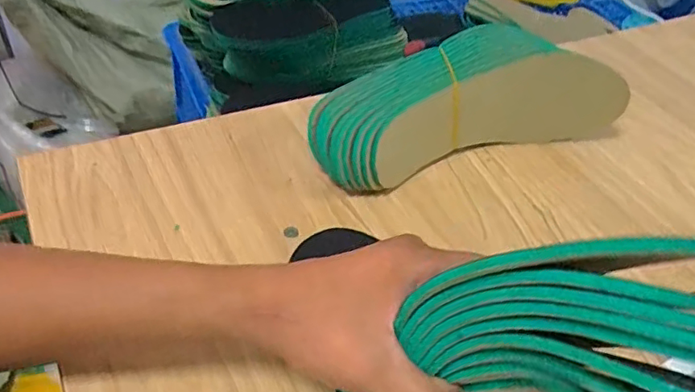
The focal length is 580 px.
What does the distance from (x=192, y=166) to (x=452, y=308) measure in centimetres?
30.0

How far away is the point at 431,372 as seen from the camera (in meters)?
0.251

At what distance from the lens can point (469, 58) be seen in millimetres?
464

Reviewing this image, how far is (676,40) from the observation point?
675 millimetres

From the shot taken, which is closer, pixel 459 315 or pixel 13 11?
pixel 459 315

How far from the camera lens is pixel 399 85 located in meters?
0.443

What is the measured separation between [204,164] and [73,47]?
50.36 inches

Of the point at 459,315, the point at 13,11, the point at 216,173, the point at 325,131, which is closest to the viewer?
the point at 459,315

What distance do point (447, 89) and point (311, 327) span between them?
0.253 meters

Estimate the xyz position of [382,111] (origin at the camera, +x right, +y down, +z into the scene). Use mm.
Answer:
(26, -62, 423)

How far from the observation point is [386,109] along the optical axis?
42.8cm

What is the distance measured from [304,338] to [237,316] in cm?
3.7

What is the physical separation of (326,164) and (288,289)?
0.175 metres

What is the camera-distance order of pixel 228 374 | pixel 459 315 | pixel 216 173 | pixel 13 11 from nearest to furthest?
1. pixel 459 315
2. pixel 228 374
3. pixel 216 173
4. pixel 13 11

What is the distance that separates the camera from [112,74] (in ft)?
4.991

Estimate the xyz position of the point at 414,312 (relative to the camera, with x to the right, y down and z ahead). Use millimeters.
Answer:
(27, 48, 235)

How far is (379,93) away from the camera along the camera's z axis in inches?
17.14

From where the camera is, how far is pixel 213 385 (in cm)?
32.5

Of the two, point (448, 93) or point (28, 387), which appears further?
point (28, 387)

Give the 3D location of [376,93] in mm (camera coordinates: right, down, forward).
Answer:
(22, -77, 437)

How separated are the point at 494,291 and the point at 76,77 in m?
1.593

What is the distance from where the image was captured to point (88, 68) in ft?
5.061

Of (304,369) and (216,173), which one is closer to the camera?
(304,369)
